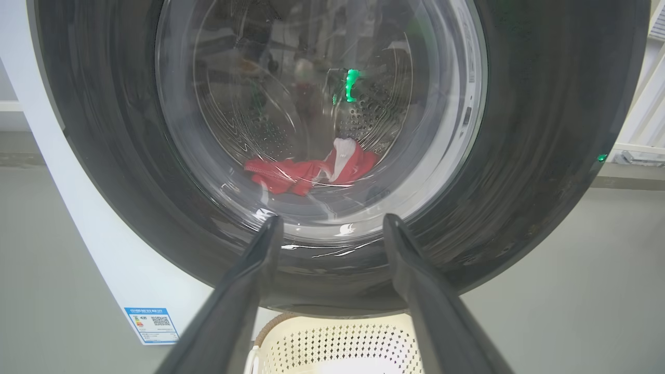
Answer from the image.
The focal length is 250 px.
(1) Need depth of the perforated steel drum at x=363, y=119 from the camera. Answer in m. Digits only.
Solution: 0.357
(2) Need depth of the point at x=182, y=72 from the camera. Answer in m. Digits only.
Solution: 0.275
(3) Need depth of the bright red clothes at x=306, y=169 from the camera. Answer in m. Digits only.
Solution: 0.391
